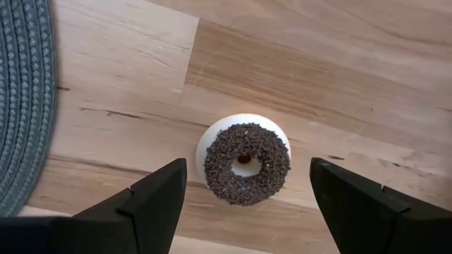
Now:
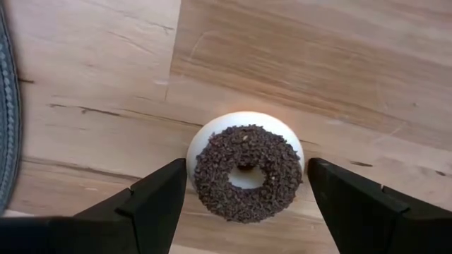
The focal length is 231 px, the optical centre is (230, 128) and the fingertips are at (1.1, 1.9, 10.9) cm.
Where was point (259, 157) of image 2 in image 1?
[257, 147]
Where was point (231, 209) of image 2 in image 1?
[234, 192]
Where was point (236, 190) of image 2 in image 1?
[237, 178]
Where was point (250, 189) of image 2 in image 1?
[248, 176]
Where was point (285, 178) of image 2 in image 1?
[277, 165]
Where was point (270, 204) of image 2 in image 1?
[265, 187]
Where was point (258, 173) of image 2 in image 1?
[255, 163]
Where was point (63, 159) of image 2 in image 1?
[85, 156]
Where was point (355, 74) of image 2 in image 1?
[327, 86]
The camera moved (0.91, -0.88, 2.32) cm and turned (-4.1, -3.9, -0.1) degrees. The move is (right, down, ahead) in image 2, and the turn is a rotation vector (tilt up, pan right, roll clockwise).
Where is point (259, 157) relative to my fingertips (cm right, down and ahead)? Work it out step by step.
Same point in image 1: (257, 147)
Lens distortion: small
With the camera's turn undone = (257, 147) rotated by (4.1, 3.9, 0.1) degrees = (273, 131)
Parallax in y = 131 - 157 = -26 px
Pixels from centre = 131 - 128 = 3 px
Depth = (focal length · move down - pixels from centre · move ahead) / parallax = (231 · (-0.88) - 3 · 2.32) / (-26) = (-203.28 - 6.96) / (-26) = -210.24 / (-26) = 8.1 cm
Right of the camera = (x - centre x) · depth / focal length = (259 - 230) · 8.1 / 231 = 1.0 cm
Down from the camera = (y - centre y) · depth / focal length = (157 - 128) · 8.1 / 231 = 1.0 cm
Offset = (right, down, depth) - fingertips = (1.0, 1.0, 8.1) - (1.1, 1.9, 10.9) = (-0.1, -0.9, -2.8) cm
If I closed now, would that point be between the fingertips? maybe
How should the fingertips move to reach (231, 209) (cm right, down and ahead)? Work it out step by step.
Same point in image 1: (234, 192)
Lens distortion: small
With the camera's turn undone = (234, 192) rotated by (4.1, 3.9, 0.1) degrees = (249, 175)
Parallax in y = 175 - 209 = -34 px
Pixels from centre = 175 - 128 = 47 px
Depth = (focal length · move down - pixels from centre · move ahead) / parallax = (231 · (-0.88) - 47 · 2.32) / (-34) = (-203.28 - 109.04) / (-34) = -312.32 / (-34) = 9.2 cm
Right of the camera = (x - centre x) · depth / focal length = (231 - 230) · 9.2 / 231 = 0.0 cm
Down from the camera = (y - centre y) · depth / focal length = (209 - 128) · 9.2 / 231 = 3.2 cm
Offset = (right, down, depth) - fingertips = (0.0, 3.2, 9.2) - (1.1, 1.9, 10.9) = (-1.1, 1.3, -1.7) cm
If I closed now, would that point be between the fingertips? yes
